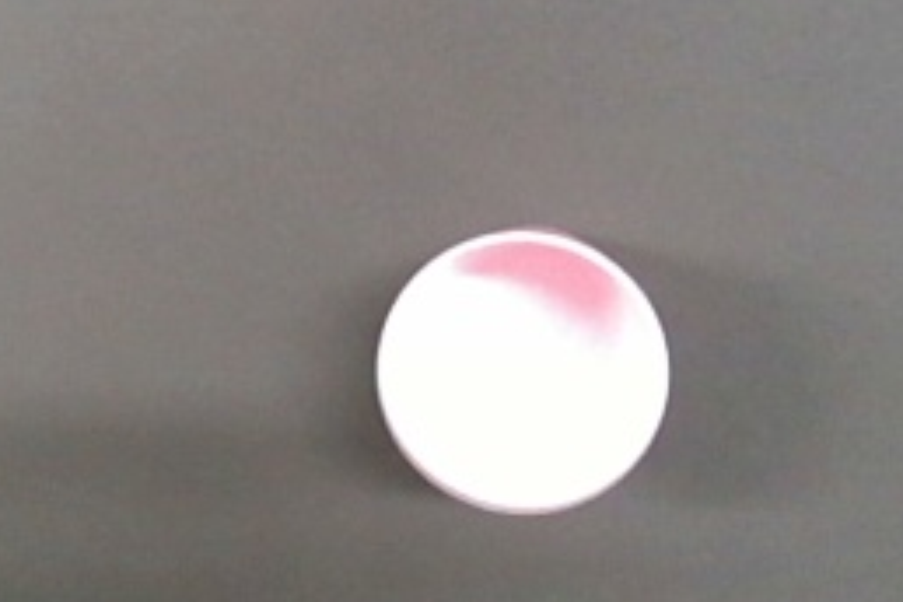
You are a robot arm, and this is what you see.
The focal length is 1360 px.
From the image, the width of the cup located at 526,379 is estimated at 8 cm.
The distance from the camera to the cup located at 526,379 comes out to 39 cm.
